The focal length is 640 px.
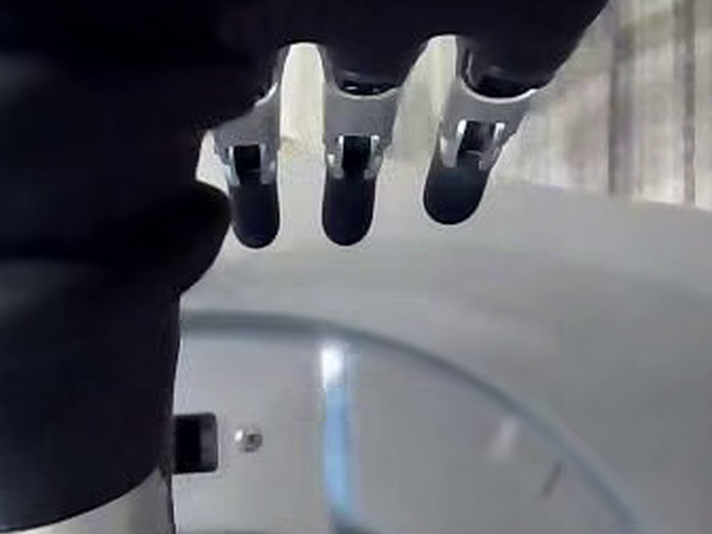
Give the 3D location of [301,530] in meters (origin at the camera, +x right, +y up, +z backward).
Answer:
(-0.016, -0.083, -0.191)

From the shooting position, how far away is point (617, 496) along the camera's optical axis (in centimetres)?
27.2

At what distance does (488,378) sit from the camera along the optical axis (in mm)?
243

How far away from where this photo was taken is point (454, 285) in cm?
24.3

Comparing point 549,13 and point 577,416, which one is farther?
point 577,416

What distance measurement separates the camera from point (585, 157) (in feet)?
2.085

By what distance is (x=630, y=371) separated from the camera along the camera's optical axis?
0.288 m

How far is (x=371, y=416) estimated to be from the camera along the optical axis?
0.212 m

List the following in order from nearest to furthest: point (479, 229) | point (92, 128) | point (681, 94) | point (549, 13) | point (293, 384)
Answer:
point (92, 128), point (549, 13), point (293, 384), point (479, 229), point (681, 94)

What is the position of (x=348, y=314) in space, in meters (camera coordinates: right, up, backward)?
(-0.002, -0.016, -0.215)

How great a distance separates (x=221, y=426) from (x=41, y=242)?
0.466ft

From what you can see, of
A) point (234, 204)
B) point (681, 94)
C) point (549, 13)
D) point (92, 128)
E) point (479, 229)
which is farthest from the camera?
point (681, 94)

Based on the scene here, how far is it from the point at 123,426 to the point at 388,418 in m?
0.163

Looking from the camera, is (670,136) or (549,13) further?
(670,136)

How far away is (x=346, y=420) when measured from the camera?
20.6cm

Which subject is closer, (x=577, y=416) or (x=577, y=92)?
(x=577, y=416)

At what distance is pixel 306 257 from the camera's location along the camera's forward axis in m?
0.211

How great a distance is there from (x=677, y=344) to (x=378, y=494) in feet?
0.570

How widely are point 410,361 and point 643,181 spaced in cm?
42.9

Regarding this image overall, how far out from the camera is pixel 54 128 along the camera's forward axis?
1.82 inches

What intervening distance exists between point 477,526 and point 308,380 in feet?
0.291

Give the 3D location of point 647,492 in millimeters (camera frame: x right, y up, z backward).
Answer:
(126, -98, -282)

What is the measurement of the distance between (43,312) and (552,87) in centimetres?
68.2
